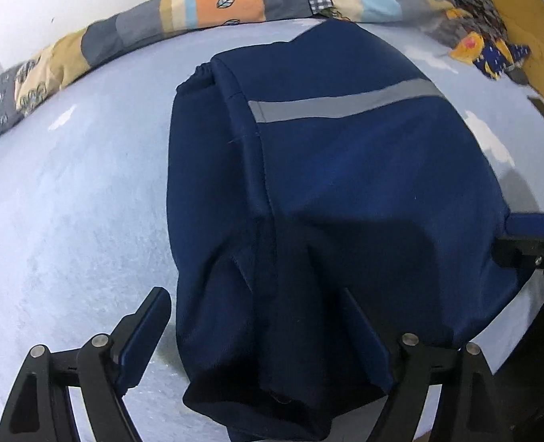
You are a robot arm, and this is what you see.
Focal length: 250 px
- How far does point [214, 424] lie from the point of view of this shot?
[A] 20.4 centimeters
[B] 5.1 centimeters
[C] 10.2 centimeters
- [C] 10.2 centimeters
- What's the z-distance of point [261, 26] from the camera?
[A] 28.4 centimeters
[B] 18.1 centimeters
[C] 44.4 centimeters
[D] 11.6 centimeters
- [C] 44.4 centimeters
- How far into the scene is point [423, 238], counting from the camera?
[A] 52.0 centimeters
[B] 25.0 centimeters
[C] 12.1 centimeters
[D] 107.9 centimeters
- [C] 12.1 centimeters
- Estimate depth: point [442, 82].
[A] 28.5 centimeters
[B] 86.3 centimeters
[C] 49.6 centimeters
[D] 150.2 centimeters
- [A] 28.5 centimeters
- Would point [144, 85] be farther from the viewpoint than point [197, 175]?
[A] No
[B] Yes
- [B] Yes
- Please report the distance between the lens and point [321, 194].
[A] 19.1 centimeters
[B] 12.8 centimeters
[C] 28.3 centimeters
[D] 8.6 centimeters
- [B] 12.8 centimeters
